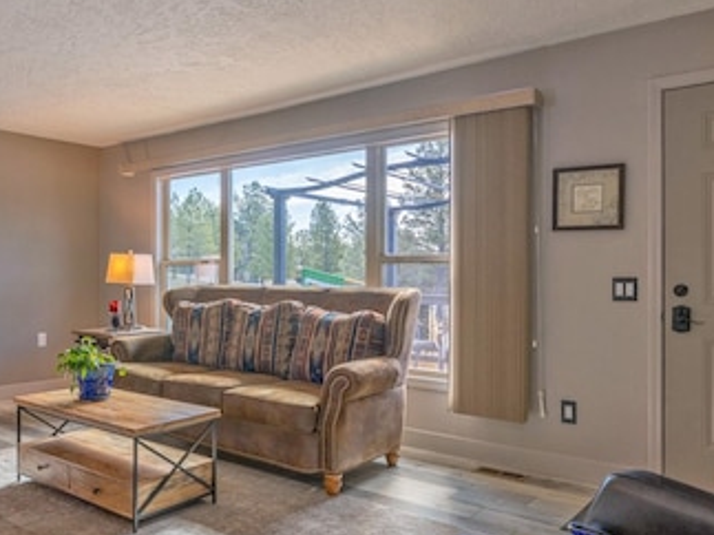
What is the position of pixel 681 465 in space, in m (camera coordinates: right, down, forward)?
(1.53, 0.96, 3.43)

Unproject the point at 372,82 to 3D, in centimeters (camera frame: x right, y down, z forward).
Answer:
(7, -121, 432)

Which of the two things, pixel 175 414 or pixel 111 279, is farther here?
pixel 111 279

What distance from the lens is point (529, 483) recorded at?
363cm

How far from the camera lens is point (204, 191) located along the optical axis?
540cm

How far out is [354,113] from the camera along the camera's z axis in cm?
445

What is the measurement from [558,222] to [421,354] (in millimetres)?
1170

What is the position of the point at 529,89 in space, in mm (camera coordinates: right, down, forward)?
(901, -971, 3758)

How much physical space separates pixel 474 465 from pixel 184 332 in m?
2.10

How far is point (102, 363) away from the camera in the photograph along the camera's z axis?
10.1 feet

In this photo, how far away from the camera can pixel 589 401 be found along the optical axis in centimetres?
365

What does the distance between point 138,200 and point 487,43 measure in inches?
136

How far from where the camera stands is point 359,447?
341 centimetres

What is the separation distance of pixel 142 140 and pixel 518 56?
11.0 ft

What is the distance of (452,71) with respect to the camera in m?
4.08

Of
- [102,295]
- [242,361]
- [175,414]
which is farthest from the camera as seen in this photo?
[102,295]

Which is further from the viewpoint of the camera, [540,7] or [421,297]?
[421,297]

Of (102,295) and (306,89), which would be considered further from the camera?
(102,295)

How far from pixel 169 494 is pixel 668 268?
266 cm

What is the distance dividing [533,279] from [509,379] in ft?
1.87

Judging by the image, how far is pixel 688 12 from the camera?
3.42 metres

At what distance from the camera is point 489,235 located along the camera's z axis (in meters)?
3.88

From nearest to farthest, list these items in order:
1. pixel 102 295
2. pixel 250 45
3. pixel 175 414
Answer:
pixel 175 414
pixel 250 45
pixel 102 295
